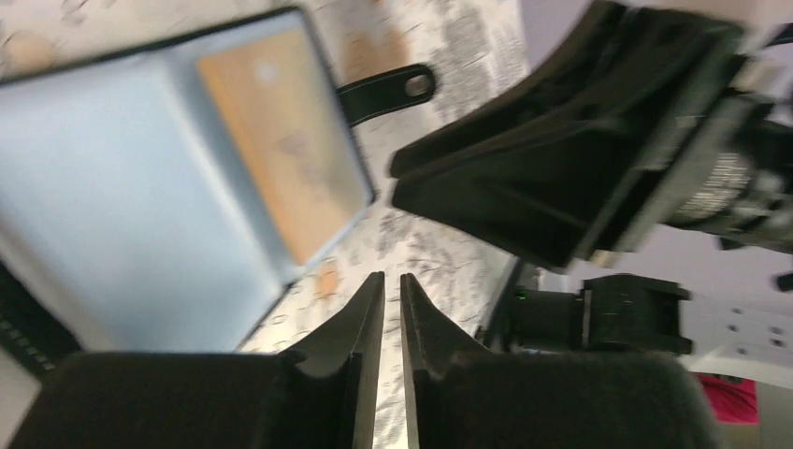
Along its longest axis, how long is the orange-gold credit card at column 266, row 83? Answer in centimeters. 8.6 centimeters
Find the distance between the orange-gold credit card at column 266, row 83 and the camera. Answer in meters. 0.152 meters
